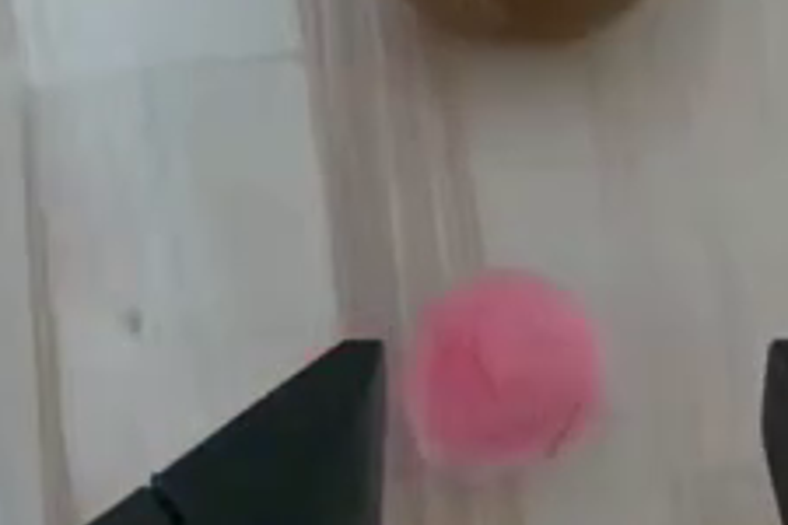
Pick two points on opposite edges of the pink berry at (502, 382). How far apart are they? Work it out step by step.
Physical size ≈ 2.7 cm
Edge pixels: (462, 286), (535, 460)
Size in the image = √((535 - 462)² + (460 - 286)²) = 189 px
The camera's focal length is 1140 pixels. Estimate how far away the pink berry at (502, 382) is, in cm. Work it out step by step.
Depth = focal length · physical size / size in the image = 1140 · 2.7 / 189 = 16.3 cm
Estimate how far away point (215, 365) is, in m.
0.177
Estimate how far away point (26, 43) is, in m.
0.191
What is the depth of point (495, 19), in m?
0.172
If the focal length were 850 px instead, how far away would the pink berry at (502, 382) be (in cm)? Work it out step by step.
Depth = focal length · physical size / size in the image = 850 · 2.7 / 189 = 12.1 cm
